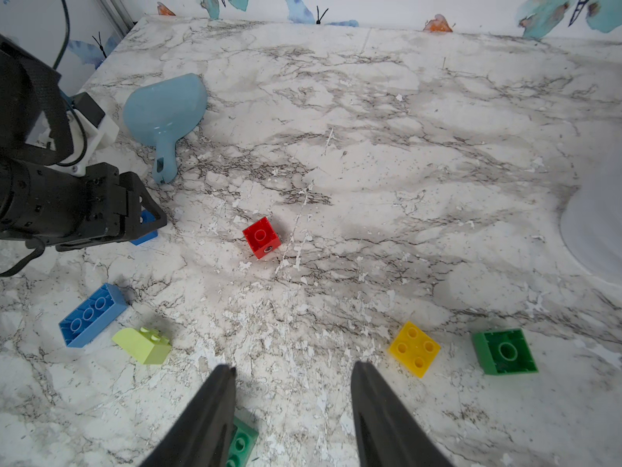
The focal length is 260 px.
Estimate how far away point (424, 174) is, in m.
0.317
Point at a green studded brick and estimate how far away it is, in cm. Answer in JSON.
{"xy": [244, 441], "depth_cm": 22.7}
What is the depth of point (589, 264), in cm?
24.9
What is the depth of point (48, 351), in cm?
30.8
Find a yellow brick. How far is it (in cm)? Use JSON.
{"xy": [414, 350], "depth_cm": 22.9}
